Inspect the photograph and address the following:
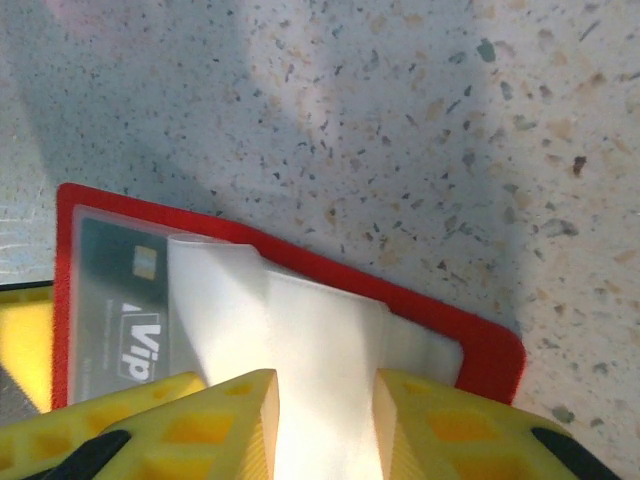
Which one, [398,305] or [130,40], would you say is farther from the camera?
[130,40]

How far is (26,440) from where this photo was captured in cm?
8.8

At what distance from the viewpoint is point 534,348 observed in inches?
3.08

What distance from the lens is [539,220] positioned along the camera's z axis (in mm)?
76

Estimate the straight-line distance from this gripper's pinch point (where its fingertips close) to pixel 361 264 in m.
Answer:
0.032

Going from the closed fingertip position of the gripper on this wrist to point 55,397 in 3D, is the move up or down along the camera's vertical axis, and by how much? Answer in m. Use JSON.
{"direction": "down", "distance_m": 0.027}

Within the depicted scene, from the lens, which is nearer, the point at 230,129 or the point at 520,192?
the point at 520,192

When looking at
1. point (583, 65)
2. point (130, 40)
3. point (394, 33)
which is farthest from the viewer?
point (130, 40)

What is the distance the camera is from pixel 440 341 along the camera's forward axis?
0.087 meters

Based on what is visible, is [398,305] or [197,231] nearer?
[398,305]

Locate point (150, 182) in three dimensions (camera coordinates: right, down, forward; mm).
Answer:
(-71, -26, 162)

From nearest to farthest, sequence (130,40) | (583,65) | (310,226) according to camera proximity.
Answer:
(583,65), (310,226), (130,40)

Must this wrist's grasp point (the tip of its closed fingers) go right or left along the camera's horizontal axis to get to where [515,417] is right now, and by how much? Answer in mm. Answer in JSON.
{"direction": "right", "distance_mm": 32}

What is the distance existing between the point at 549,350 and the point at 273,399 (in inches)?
2.27

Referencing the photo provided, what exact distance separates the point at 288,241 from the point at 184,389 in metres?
0.052

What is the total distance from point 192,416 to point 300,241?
0.185 ft

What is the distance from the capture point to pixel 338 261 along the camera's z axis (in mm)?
106

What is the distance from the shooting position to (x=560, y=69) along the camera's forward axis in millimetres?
72

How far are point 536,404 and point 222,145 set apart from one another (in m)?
0.114

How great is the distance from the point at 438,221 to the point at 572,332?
0.034 metres

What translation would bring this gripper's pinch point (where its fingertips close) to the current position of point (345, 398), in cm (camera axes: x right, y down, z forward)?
(0.5, 0.5, 0.7)

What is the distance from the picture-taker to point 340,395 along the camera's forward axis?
0.100m

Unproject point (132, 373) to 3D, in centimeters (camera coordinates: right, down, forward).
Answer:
(-6.7, 4.6, 13.9)

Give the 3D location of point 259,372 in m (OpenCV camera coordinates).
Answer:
(-0.014, 0.029, 0.087)

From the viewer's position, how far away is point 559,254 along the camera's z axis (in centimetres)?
7.4

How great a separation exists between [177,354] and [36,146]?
0.642ft

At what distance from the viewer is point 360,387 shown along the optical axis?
0.319 feet
